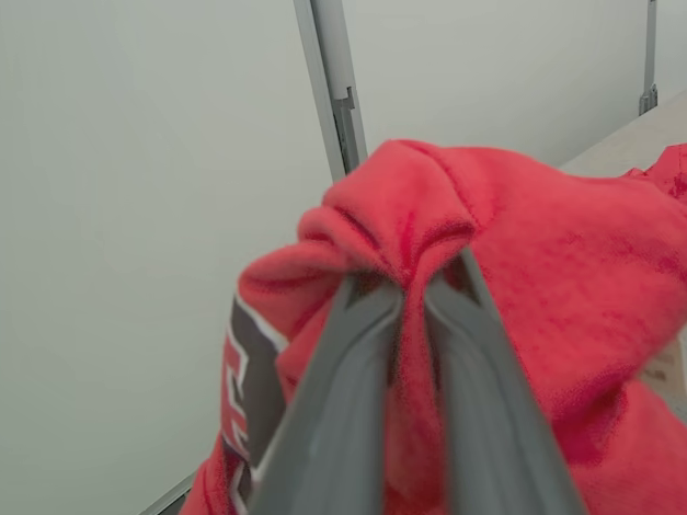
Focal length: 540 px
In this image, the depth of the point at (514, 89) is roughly 101.4 centimetres.
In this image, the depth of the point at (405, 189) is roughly 9.1 centimetres.
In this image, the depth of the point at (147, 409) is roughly 72.6 centimetres.
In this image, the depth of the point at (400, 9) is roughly 77.5 centimetres.
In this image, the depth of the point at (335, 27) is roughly 72.3 centimetres.
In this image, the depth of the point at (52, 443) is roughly 66.2 centimetres.
